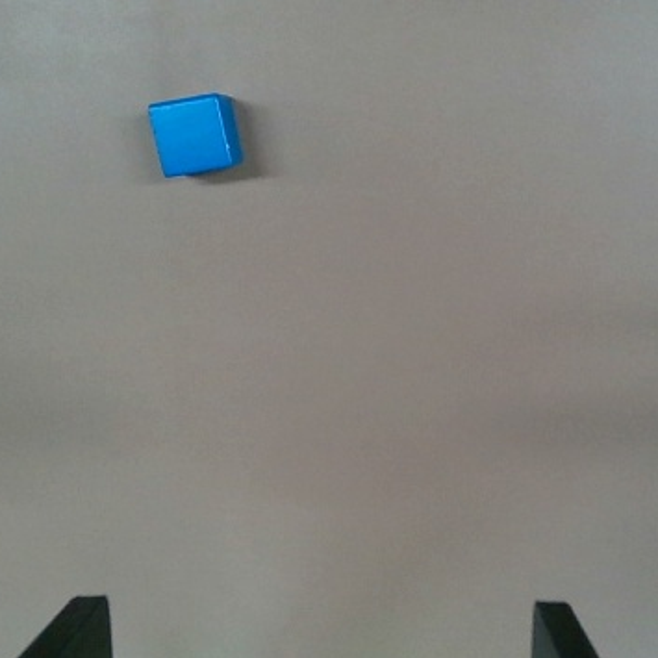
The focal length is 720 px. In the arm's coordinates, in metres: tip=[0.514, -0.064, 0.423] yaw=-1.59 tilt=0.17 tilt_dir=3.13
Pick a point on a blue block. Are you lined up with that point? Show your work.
Blue block: at (197, 139)
Where the gripper would land: (357, 281)
Offset right in the picture ≈ -0.108 m
Offset up in the picture ≈ 0.109 m
Picture right, in the arm's axes = (cos(yaw), sin(yaw)) = (cos(-1.59), sin(-1.59)) = (-0.019, -1.000)
Picture up, in the arm's axes = (-sin(yaw), cos(yaw)) = (1.000, -0.019)
Move = offset right × picture right + offset up × picture up = -0.108 × (-0.019, -1.000) + 0.109 × (1.000, -0.019) = (0.111, 0.106) m
New position = tip + move = (0.514, -0.064) + (0.111, 0.106) = (0.625, 0.042) m
Distance to move = √(0.111² + 0.106²) = 0.153 m
Lined up (within 0.02 m)? 0.153 ≥ 0.02, so no
